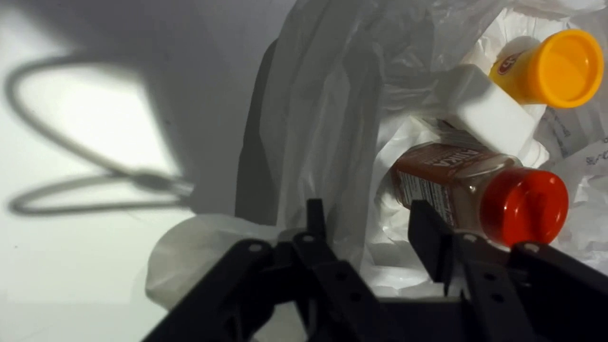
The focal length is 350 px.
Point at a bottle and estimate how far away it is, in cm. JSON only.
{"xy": [439, 181], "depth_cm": 22.1}
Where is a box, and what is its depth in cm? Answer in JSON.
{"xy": [494, 111], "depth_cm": 22.2}
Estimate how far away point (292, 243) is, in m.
0.124
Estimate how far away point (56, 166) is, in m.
0.208
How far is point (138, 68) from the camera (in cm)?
20.9
